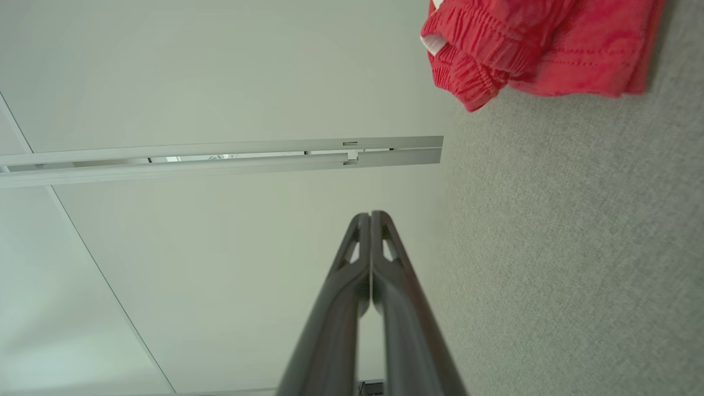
Quick one: depth of pixel (x=569, y=268)?
(A) 0.31 meters
(B) 0.18 meters
B
Find the real distance, not the image one, between pixel (x=609, y=178) and pixel (x=569, y=268).
(A) 0.10 meters
(B) 0.06 meters
B
Who's closer to the camera, pixel (x=296, y=286) or pixel (x=609, y=178)?
(A) pixel (x=296, y=286)
(B) pixel (x=609, y=178)
B
What distance separates pixel (x=530, y=61) from pixel (x=178, y=68)?
(A) 0.15 meters
(B) 0.07 meters
(C) 0.72 meters
(D) 0.33 meters
C
Distance from camera to pixel (x=259, y=226) minus distance to pixel (x=530, y=61): what is it?
(A) 0.40 meters
(B) 0.75 meters
B
For the log: distance between pixel (x=556, y=310) and pixel (x=296, y=286)?
(A) 0.53 meters
(B) 0.92 meters
B
How far away from the viewer does pixel (x=178, y=68) sit?
(A) 0.23 meters
(B) 1.15 meters
(C) 0.39 meters
(D) 0.67 meters
D
